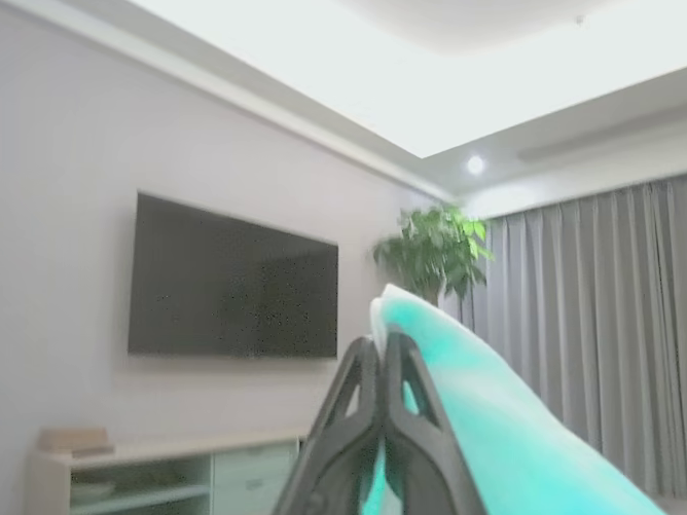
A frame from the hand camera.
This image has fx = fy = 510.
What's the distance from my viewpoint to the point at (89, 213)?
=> 222 centimetres
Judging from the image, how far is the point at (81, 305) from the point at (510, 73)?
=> 248 centimetres
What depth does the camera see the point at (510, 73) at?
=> 291 centimetres
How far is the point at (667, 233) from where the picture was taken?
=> 314 centimetres
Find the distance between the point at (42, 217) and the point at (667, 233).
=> 343 centimetres
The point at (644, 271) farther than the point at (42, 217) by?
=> 111 centimetres
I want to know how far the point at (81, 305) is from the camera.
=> 213 centimetres
